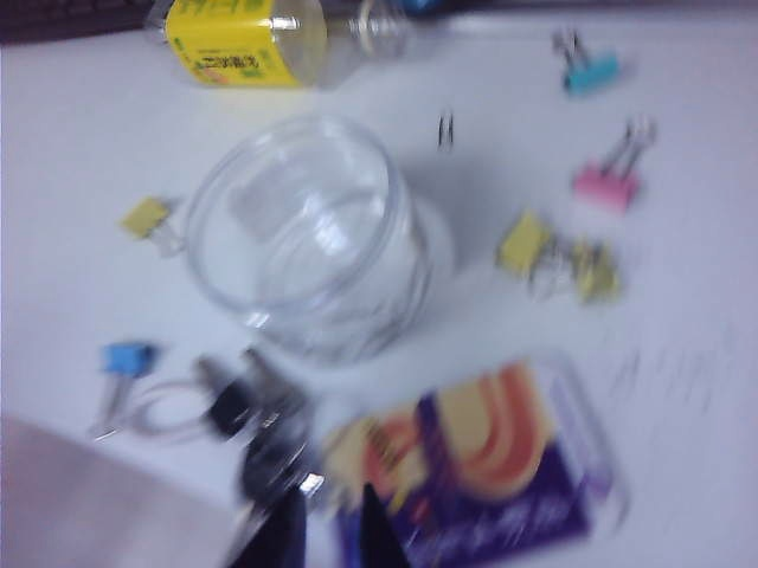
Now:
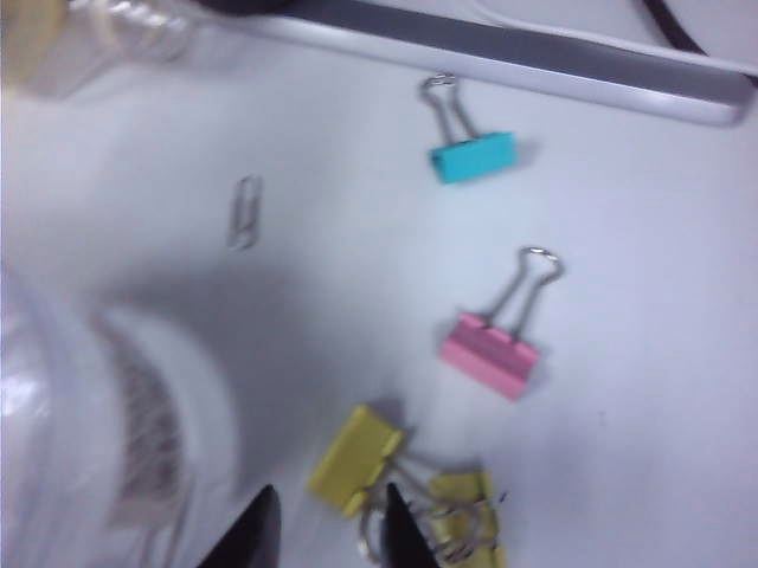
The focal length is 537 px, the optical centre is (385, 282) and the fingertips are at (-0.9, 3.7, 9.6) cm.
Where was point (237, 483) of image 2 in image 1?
[454, 268]
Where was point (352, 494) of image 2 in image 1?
[524, 259]
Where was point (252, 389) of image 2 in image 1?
[458, 220]
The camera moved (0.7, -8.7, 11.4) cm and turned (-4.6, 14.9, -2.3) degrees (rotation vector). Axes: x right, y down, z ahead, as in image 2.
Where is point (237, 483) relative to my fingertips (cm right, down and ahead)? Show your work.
Match in image 1: (454, 268)
Lens distortion: small
Corrected for the turn = (454, 268) rotated by (4.6, -14.9, 2.3) degrees = (315, 224)
Disparity in y = 224 − 483 = -259 px
Pixels from centre = 224 − 282 = -58 px
Depth = (focal length × move down − pixels from centre × move ahead) / disparity = (537 × (-8.7) − (-58) × 11.4) / (-259) = (-4671.9 − (-661.2)) / (-259) = -4010.7 / (-259) = 15.5 cm
Right of the camera = (x − centre x) × depth / focal length = (237 − 385) × 15.5 / 537 = -4.3 cm
Down from the camera = (y − centre y) × depth / focal length = (483 − 282) × 15.5 / 537 = 5.8 cm
From the fingertips = (right, down, depth) − fingertips = (-4.3, 5.8, 15.5) − (-0.9, 3.7, 9.6) = (-3.4, 2.1, 5.9) cm
Between the fingers? no
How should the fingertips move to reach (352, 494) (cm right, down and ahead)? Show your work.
Match in image 1: (524, 259)
Lens distortion: small
Corrected for the turn = (524, 259) rotated by (4.6, -14.9, 2.3) degrees = (383, 219)
Disparity in y = 219 − 494 = -275 px
Pixels from centre = 219 − 282 = -63 px
Depth = (focal length × move down − pixels from centre × move ahead) / disparity = (537 × (-8.7) − (-63) × 11.4) / (-275) = (-4671.9 − (-718.2)) / (-275) = -3953.7 / (-275) = 14.4 cm
Right of the camera = (x − centre x) × depth / focal length = (352 − 385) × 14.4 / 537 = -0.9 cm
Down from the camera = (y − centre y) × depth / focal length = (494 − 282) × 14.4 / 537 = 5.7 cm
From the fingertips = (right, down, depth) − fingertips = (-0.9, 5.7, 14.4) − (-0.9, 3.7, 9.6) = (0.0, 2.0, 4.8) cm
Between the fingers? no
